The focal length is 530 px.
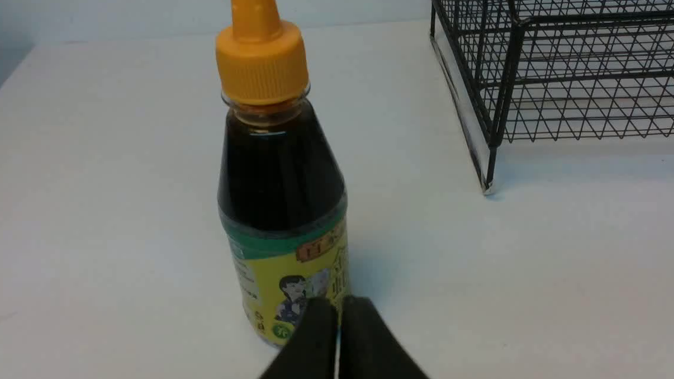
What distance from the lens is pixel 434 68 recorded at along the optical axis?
0.460m

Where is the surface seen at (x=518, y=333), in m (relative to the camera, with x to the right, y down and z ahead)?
(0.088, 0.070, 0.259)

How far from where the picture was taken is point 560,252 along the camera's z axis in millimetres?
297

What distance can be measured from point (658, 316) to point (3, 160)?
1.385ft

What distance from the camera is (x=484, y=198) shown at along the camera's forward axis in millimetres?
332

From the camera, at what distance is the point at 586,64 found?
0.419 m

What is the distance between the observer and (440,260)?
0.296m

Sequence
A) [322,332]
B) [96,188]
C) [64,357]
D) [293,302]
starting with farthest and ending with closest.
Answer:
1. [96,188]
2. [64,357]
3. [293,302]
4. [322,332]

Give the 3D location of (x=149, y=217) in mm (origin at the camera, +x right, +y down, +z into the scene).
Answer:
(-117, 18, 331)

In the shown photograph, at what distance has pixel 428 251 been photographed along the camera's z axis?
30.1 centimetres

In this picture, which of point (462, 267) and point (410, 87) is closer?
point (462, 267)

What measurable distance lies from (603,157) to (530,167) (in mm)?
50

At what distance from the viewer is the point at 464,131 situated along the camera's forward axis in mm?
385

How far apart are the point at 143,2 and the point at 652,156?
45.2 cm

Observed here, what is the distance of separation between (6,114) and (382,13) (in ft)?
1.135

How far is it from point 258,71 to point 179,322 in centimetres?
16.7

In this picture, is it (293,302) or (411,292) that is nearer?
(293,302)

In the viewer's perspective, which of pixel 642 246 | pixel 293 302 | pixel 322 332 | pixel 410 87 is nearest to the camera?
pixel 322 332

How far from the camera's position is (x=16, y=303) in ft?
0.930

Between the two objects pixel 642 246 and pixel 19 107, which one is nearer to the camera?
pixel 642 246

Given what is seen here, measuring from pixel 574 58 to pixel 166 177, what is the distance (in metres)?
0.339

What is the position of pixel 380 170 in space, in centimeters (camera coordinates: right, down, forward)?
(2.9, -1.3, 35.8)

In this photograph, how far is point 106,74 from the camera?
480 mm
